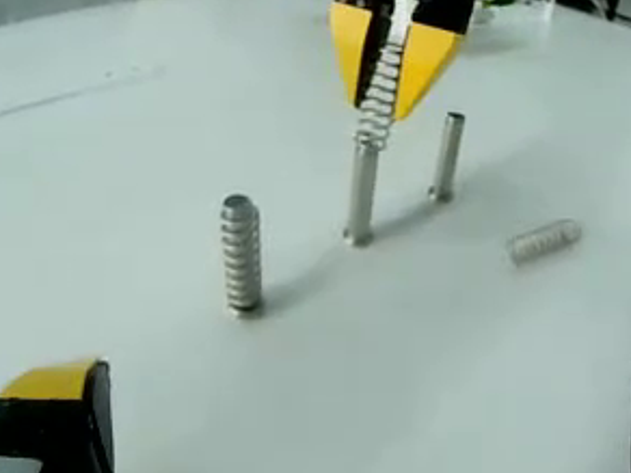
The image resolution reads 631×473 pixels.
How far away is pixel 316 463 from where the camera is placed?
15.2 centimetres

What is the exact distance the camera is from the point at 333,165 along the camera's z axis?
0.325 m

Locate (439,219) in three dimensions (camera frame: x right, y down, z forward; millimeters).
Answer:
(77, -10, 276)

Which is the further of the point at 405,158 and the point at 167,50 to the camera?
the point at 167,50

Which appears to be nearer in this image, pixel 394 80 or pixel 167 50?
pixel 394 80

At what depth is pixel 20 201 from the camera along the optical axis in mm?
268

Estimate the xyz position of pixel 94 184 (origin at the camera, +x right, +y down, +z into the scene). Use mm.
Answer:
(-155, -31, 290)

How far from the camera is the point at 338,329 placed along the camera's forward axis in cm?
20.6

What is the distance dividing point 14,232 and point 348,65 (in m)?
0.225

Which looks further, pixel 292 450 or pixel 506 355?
pixel 506 355

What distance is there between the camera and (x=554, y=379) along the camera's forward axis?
17.8 cm

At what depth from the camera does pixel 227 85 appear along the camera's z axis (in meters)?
0.454

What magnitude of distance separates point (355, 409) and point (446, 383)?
4.0cm

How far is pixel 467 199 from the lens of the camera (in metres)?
0.295

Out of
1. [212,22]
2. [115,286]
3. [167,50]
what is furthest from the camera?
[212,22]

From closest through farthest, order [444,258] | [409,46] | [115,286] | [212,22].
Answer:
[409,46] < [115,286] < [444,258] < [212,22]

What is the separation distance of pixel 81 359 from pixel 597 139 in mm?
468

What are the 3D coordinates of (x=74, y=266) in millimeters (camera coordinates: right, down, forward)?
(-132, 20, 226)

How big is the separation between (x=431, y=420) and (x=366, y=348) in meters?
0.044

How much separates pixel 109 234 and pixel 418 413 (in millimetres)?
193

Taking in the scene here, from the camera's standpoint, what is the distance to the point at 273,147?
343 millimetres

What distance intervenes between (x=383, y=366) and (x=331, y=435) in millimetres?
41

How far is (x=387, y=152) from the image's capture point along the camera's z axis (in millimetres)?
346
